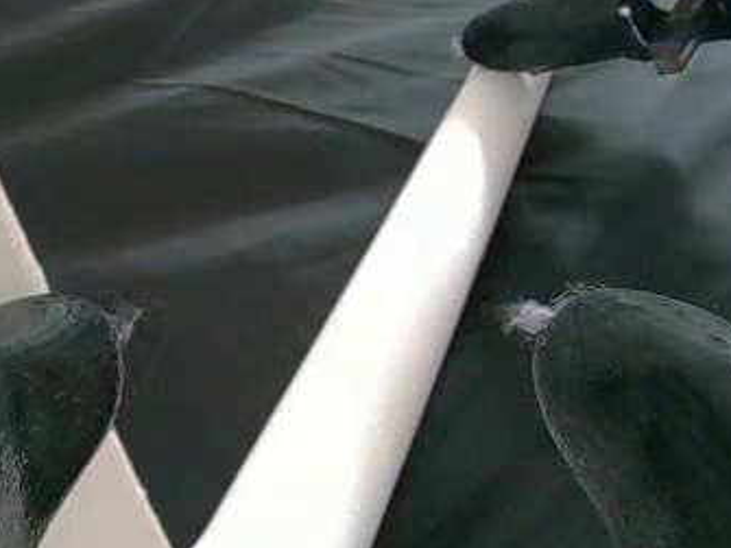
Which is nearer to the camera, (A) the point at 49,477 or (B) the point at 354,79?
(A) the point at 49,477

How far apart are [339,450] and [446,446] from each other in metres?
0.06

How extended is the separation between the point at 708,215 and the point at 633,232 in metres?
0.03

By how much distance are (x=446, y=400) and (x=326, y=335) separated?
0.05m

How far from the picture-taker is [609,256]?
0.35 m

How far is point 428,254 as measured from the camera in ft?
0.96

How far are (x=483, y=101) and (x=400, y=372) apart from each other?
149mm

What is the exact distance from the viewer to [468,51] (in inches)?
15.18

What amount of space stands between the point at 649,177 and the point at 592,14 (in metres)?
0.07

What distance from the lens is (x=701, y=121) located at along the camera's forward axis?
0.39 meters

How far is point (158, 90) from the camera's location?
49.6cm

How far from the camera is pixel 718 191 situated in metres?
0.36

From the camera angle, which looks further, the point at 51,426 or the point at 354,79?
the point at 354,79

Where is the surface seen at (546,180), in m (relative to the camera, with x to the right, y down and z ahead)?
(0.073, -0.039, 0.378)

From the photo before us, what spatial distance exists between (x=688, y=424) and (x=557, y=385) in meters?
0.02

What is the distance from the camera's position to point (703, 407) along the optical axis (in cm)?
7.4

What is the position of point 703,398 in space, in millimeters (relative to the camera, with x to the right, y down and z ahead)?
(27, 10, 74)

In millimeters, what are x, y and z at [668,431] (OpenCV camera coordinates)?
(25, 13, 78)

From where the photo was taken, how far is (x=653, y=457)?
81mm

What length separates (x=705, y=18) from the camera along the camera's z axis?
12.13 inches
